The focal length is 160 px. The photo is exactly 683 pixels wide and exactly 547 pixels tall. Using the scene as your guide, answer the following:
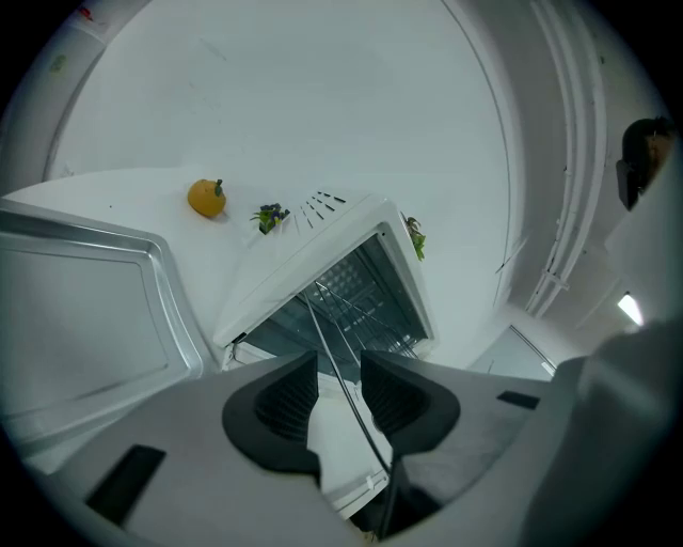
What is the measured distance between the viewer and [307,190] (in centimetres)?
45.6

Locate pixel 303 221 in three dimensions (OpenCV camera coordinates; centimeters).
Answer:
(-5.0, -7.1, 21.4)

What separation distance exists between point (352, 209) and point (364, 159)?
44.6 cm

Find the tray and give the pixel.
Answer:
(76, 311)

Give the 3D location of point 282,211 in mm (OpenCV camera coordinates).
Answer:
(-172, -185, 448)

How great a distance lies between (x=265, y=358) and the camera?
0.20 m

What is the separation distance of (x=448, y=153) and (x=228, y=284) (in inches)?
34.85

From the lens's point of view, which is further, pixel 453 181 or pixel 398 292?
pixel 453 181

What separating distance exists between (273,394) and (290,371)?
0.02 metres

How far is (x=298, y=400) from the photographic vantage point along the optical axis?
0.09 meters

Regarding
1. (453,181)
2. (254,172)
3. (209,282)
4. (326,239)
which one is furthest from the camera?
(453,181)

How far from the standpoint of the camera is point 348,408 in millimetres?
305

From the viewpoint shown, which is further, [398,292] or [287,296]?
[398,292]

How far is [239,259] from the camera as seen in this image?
0.35 m

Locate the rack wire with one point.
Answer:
(324, 340)

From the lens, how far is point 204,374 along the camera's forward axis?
12.3 centimetres

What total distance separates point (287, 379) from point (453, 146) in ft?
2.94

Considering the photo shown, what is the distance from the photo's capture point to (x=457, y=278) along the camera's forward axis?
38.29 inches

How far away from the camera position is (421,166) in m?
0.52
